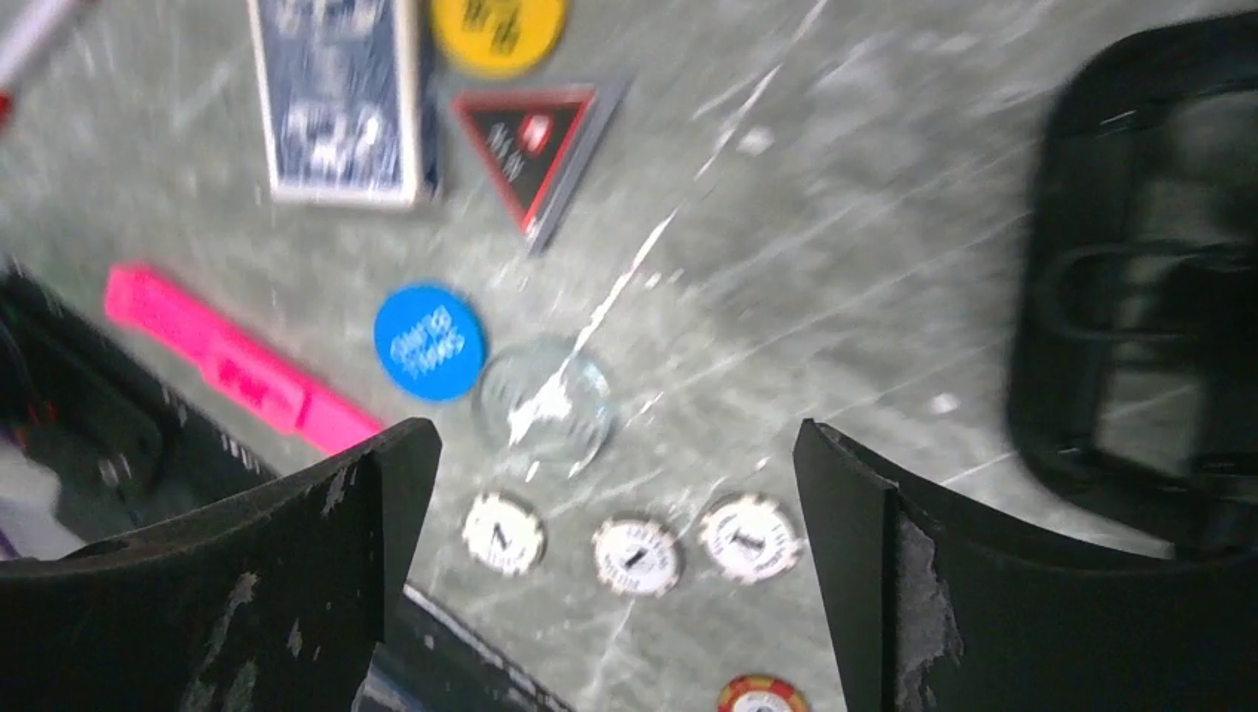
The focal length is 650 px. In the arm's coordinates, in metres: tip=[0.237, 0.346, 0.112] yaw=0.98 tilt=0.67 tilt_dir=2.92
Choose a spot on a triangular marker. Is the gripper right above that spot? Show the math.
Triangular marker: at (531, 141)
Going straight down, the gripper lands at: (699, 338)
Error right in the picture ≈ -0.058 m
Error up in the picture ≈ 0.071 m
Picture right, in the arm's axes = (cos(yaw), sin(yaw)) = (cos(0.98), sin(0.98)) = (0.557, 0.830)
Picture up, in the arm's axes = (-sin(yaw), cos(yaw)) = (-0.830, 0.557)
Move = error right · picture right + error up · picture up = -0.058 · (0.557, 0.830) + 0.071 · (-0.830, 0.557) = (-0.091, -0.009) m
Target = tip + move = (0.237, 0.346) + (-0.091, -0.009) = (0.146, 0.337) m
Distance to move = √((-0.091)² + (-0.009)²) = 0.091 m
Lined up (within 0.02 m)? 0.091 ≥ 0.02, so no
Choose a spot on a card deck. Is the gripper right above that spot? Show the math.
Card deck: at (337, 97)
Going straight down, the gripper lands at: (699, 338)
Error right in the picture ≈ -0.128 m
Error up in the picture ≈ 0.087 m
Picture right, in the arm's axes = (cos(yaw), sin(yaw)) = (cos(0.98), sin(0.98)) = (0.557, 0.830)
Picture up, in the arm's axes = (-sin(yaw), cos(yaw)) = (-0.830, 0.557)
Move = error right · picture right + error up · picture up = -0.128 · (0.557, 0.830) + 0.087 · (-0.830, 0.557) = (-0.144, -0.058) m
Target = tip + move = (0.237, 0.346) + (-0.144, -0.058) = (0.093, 0.288) m
Distance to move = √((-0.144)² + (-0.058)²) = 0.155 m
Lined up (within 0.02 m)? 0.155 ≥ 0.02, so no
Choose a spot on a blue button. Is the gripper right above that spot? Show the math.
Blue button: at (427, 340)
Going straight down, the gripper lands at: (699, 338)
Error right in the picture ≈ -0.111 m
Error up in the picture ≈ -0.006 m
Picture right, in the arm's axes = (cos(yaw), sin(yaw)) = (cos(0.98), sin(0.98)) = (0.557, 0.830)
Picture up, in the arm's axes = (-sin(yaw), cos(yaw)) = (-0.830, 0.557)
Move = error right · picture right + error up · picture up = -0.111 · (0.557, 0.830) + (-0.006) · (-0.830, 0.557) = (-0.057, -0.095) m
Target = tip + move = (0.237, 0.346) + (-0.057, -0.095) = (0.180, 0.251) m
Distance to move = √((-0.057)² + (-0.095)²) = 0.111 m
Lined up (within 0.02 m)? 0.111 ≥ 0.02, so no
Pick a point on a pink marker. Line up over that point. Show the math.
Pink marker: at (236, 365)
Going straight down, the gripper lands at: (699, 338)
Error right in the picture ≈ -0.204 m
Error up in the picture ≈ -0.020 m
Picture right, in the arm's axes = (cos(yaw), sin(yaw)) = (cos(0.98), sin(0.98)) = (0.557, 0.830)
Picture up, in the arm's axes = (-sin(yaw), cos(yaw)) = (-0.830, 0.557)
Move = error right · picture right + error up · picture up = -0.204 · (0.557, 0.830) + (-0.020) · (-0.830, 0.557) = (-0.097, -0.180) m
Target = tip + move = (0.237, 0.346) + (-0.097, -0.180) = (0.140, 0.166) m
Distance to move = √((-0.097)² + (-0.180)²) = 0.204 m
Already lined up (within 0.02 m)? 0.204 ≥ 0.02, so no
